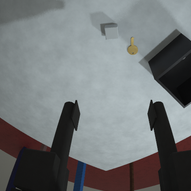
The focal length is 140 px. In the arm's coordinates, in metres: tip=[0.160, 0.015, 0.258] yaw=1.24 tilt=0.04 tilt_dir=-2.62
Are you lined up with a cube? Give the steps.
Cube: pixel (111, 32)
Where the gripper would land: (116, 22)
Offset right in the picture: about -0.011 m
Offset up in the picture: about -0.017 m
Picture right, in the arm's axes = (cos(yaw), sin(yaw)) = (cos(1.24), sin(1.24)) = (0.325, 0.946)
Picture up, in the arm's axes = (-sin(yaw), cos(yaw)) = (-0.946, 0.325)
Move = offset right * picture right + offset up * picture up = -0.011 * (0.325, 0.946) + (-0.017) * (-0.946, 0.325) = (0.013, -0.016) m
New position = tip + move = (0.160, 0.015) + (0.013, -0.016) = (0.173, -0.001) m
Distance to move = sqrt(0.013^2 + (-0.016)^2) = 0.021 m
Lined up (within 0.02 m)? 0.021 >= 0.02, so no
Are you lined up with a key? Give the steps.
Key: pixel (132, 47)
Where the gripper would land: (116, 22)
Offset right in the picture: about 0.043 m
Offset up in the picture: about -0.067 m
Picture right, in the arm's axes = (cos(yaw), sin(yaw)) = (cos(1.24), sin(1.24)) = (0.325, 0.946)
Picture up, in the arm's axes = (-sin(yaw), cos(yaw)) = (-0.946, 0.325)
Move = offset right * picture right + offset up * picture up = 0.043 * (0.325, 0.946) + (-0.067) * (-0.946, 0.325) = (0.077, 0.019) m
New position = tip + move = (0.160, 0.015) + (0.077, 0.019) = (0.237, 0.034) m
Distance to move = sqrt(0.077^2 + 0.019^2) = 0.079 m
Lined up (within 0.02 m)? 0.079 >= 0.02, so no
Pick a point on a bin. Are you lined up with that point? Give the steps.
Bin: pixel (184, 72)
Where the gripper would land: (116, 22)
Offset right in the picture: about 0.210 m
Offset up in the picture: about -0.135 m
Picture right, in the arm's axes = (cos(yaw), sin(yaw)) = (cos(1.24), sin(1.24)) = (0.325, 0.946)
Picture up, in the arm's axes = (-sin(yaw), cos(yaw)) = (-0.946, 0.325)
Move = offset right * picture right + offset up * picture up = 0.210 * (0.325, 0.946) + (-0.135) * (-0.946, 0.325) = (0.196, 0.155) m
New position = tip + move = (0.160, 0.015) + (0.196, 0.155) = (0.356, 0.170) m
Distance to move = sqrt(0.196^2 + 0.155^2) = 0.250 m
Lined up (within 0.02 m)? 0.250 >= 0.02, so no
